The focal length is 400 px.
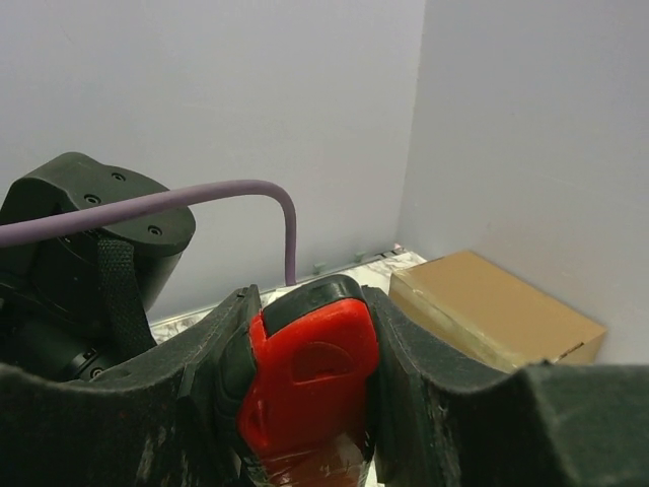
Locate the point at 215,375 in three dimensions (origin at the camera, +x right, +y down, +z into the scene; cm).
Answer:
(-2.6, 3.0, 9.1)

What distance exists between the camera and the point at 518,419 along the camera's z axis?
38mm

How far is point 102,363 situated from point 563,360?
53.5cm

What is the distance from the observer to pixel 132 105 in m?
0.514

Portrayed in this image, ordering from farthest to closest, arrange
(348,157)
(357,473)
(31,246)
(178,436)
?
1. (348,157)
2. (31,246)
3. (357,473)
4. (178,436)

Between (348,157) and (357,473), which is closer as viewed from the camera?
(357,473)

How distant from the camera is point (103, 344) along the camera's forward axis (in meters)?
0.183

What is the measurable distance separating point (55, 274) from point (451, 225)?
704mm

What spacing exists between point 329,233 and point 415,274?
21.0 cm

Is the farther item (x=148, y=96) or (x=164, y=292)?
(x=164, y=292)

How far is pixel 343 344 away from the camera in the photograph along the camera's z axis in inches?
3.32

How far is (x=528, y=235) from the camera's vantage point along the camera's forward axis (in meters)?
0.638

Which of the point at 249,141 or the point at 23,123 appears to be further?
the point at 249,141

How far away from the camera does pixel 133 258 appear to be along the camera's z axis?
0.526 feet

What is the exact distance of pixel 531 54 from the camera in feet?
1.843

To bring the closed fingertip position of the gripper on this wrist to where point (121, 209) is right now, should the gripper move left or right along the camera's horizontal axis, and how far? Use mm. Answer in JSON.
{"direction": "left", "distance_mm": 71}

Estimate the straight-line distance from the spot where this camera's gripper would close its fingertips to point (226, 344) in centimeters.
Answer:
5.4

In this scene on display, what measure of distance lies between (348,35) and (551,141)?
13.86 inches

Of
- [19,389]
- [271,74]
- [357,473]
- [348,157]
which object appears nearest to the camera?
[19,389]

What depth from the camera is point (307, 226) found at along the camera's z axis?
0.758 metres

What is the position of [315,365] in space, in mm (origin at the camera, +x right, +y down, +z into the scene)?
(-3, 25, 85)

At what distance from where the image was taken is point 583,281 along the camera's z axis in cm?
57.7

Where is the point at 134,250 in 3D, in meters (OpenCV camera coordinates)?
(-0.077, 0.001, 0.158)

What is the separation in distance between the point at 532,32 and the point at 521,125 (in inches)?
4.95

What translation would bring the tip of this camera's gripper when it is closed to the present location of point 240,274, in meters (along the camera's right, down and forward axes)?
(-0.151, 0.031, 0.570)

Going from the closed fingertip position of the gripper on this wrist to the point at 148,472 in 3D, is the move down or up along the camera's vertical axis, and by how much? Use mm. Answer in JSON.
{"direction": "down", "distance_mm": 18}

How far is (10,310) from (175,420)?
16.2 cm
